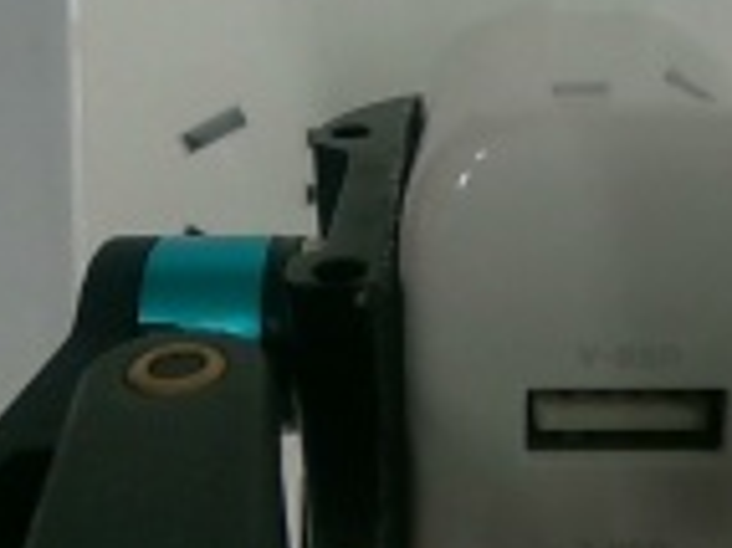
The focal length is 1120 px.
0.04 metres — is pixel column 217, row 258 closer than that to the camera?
No
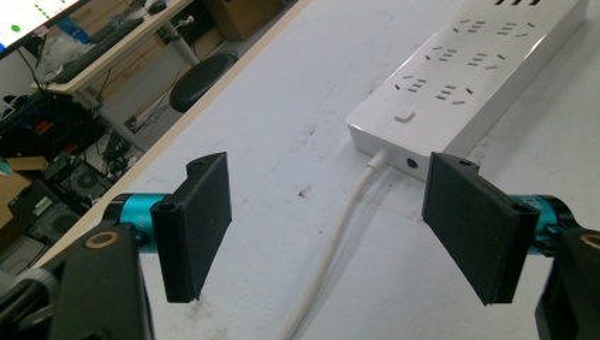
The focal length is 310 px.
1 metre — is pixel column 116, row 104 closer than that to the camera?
No
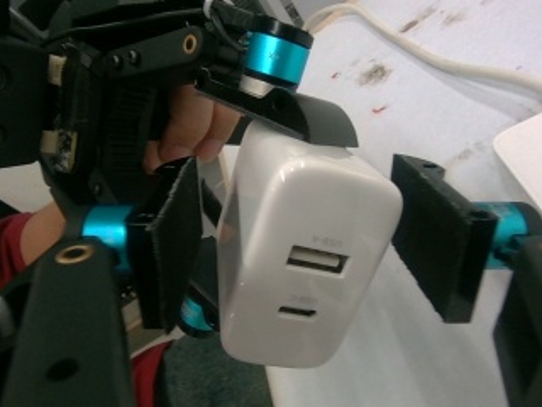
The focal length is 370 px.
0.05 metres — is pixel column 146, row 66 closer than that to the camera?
No
